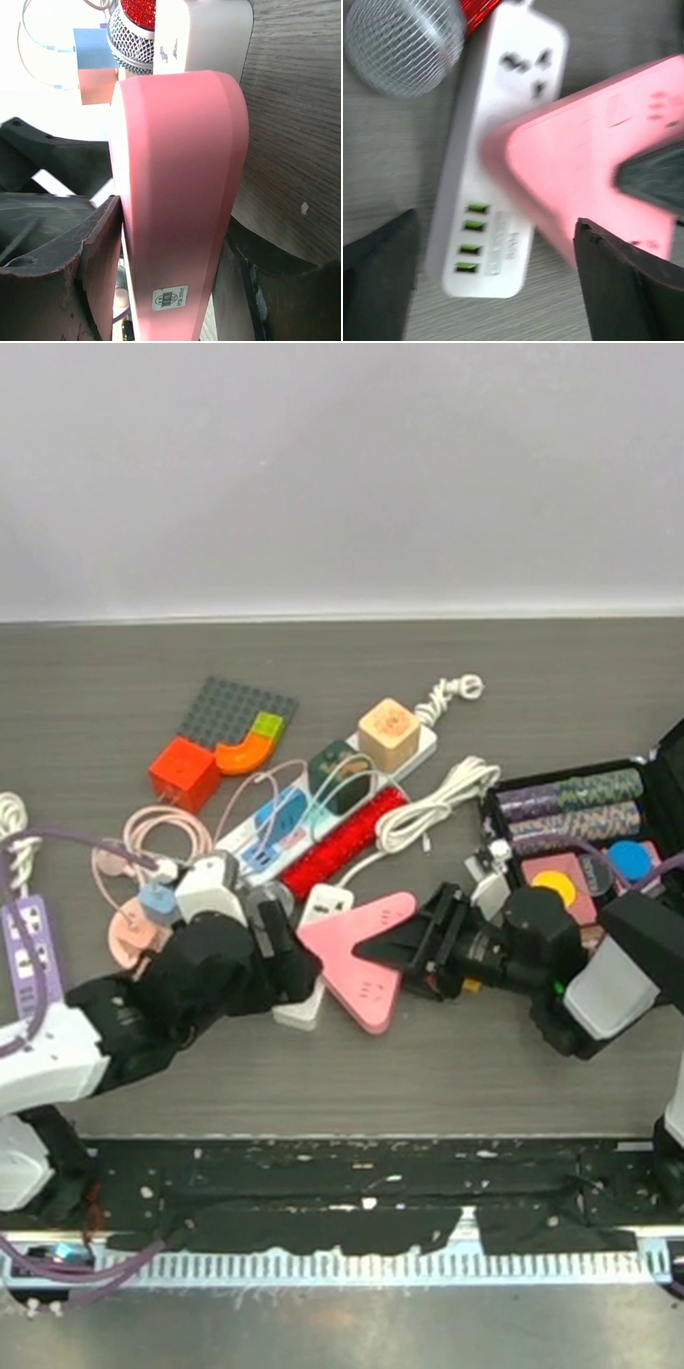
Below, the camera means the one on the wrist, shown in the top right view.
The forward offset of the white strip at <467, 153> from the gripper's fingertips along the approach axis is 0.040 m.
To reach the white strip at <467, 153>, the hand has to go left.
